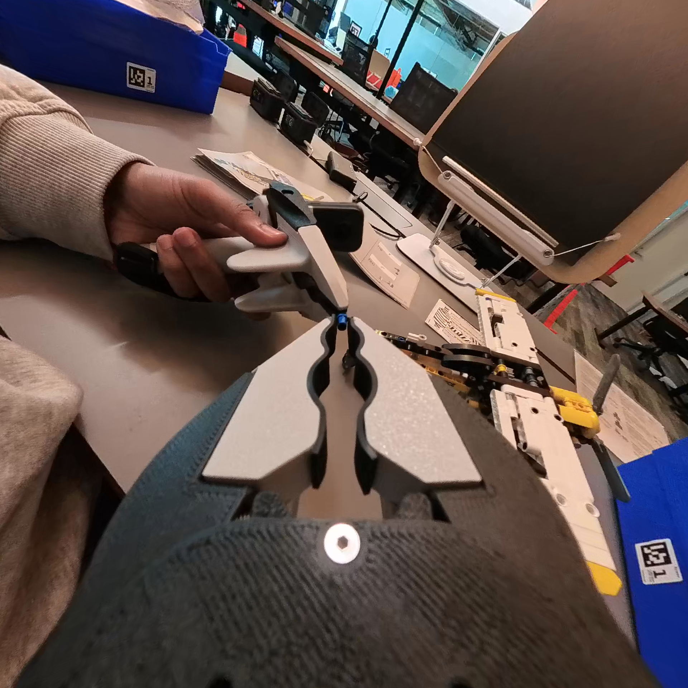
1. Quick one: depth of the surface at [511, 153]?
roughly 42.4 cm
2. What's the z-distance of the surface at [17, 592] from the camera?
roughly 12.1 cm
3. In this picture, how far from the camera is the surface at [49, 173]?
roughly 17.9 cm
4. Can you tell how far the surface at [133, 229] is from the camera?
roughly 20.9 cm
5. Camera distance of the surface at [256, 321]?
roughly 26.8 cm
